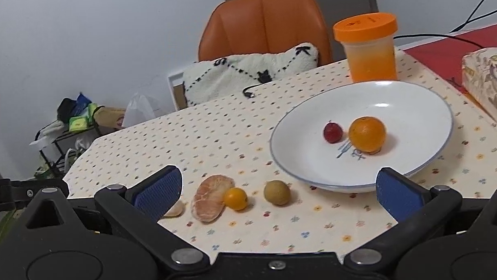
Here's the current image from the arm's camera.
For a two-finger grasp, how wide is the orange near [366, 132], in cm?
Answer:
4.0 centimetres.
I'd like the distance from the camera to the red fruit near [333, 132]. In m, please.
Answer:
0.351 metres.
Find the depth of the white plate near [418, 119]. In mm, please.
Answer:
327 millimetres.
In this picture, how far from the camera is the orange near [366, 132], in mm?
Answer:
305 millimetres.
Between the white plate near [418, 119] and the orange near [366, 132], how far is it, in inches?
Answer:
3.0 inches.
